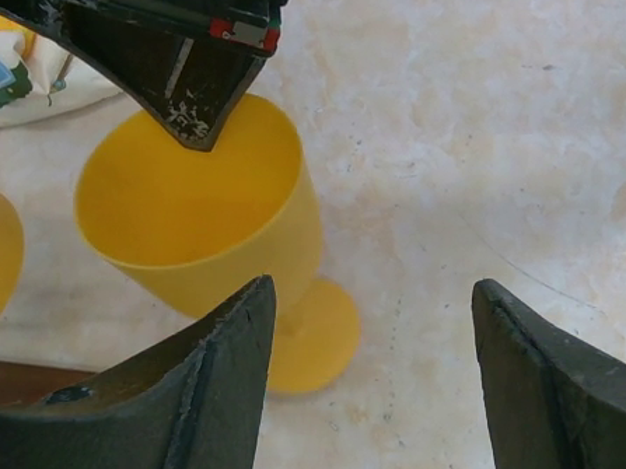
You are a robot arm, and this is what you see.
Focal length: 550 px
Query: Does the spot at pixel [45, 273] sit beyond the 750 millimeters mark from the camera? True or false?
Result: False
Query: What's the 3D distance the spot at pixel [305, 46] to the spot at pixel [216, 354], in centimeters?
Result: Roughly 35.2 centimeters.
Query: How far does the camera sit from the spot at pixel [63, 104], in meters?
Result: Depth: 0.423 meters.
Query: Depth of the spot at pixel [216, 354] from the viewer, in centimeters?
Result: Depth: 9.9 centimeters.
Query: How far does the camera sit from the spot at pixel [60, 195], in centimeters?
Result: Depth: 42.3 centimeters.
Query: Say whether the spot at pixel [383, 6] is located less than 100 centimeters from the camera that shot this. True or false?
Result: True
